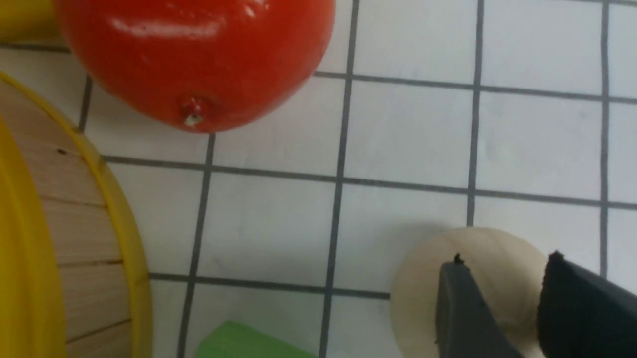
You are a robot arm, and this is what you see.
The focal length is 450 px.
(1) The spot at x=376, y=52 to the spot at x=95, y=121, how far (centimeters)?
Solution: roughly 11.0 cm
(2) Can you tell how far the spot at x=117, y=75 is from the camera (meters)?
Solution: roughly 0.116 m
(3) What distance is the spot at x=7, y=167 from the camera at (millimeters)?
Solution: roughly 103 mm
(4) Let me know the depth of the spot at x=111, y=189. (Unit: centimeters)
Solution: roughly 15.4 cm
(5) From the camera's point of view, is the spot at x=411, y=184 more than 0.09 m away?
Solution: yep
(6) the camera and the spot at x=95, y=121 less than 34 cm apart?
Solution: yep
